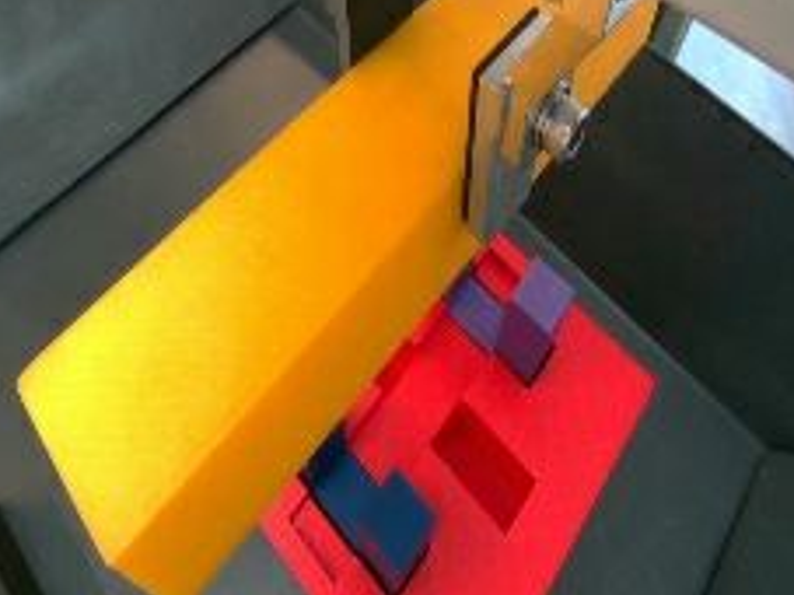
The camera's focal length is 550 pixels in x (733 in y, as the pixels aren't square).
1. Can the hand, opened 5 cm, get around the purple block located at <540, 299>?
Yes.
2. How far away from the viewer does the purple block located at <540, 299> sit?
33.5 cm.
